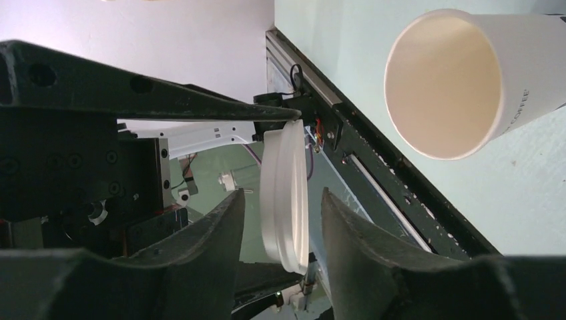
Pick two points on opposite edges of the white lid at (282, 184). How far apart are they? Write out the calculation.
Actual span ≈ 7.1 cm
Edges: (281, 130), (286, 269)
Apparent span = √((286 − 281)² + (269 − 130)²) = 139 px
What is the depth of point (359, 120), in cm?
46.9
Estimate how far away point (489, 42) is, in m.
0.14
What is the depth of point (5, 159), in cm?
9.7
